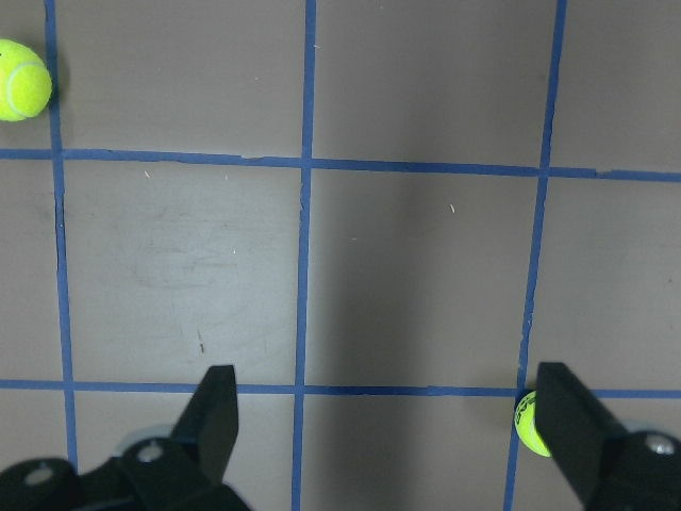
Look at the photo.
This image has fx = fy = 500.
1. Quick check: how far is the surface at (122, 157) from the surface at (75, 352)? Use inches. No need to be exact.
8 inches
2. Checking: how far is the surface at (615, 202) from the surface at (316, 89)? Use inches. No need to be exact.
Looks like 13 inches.
3. Checking: how far is the surface at (122, 157) from my camera right now? Use inches. No need to be exact.
Somewhere near 19 inches.
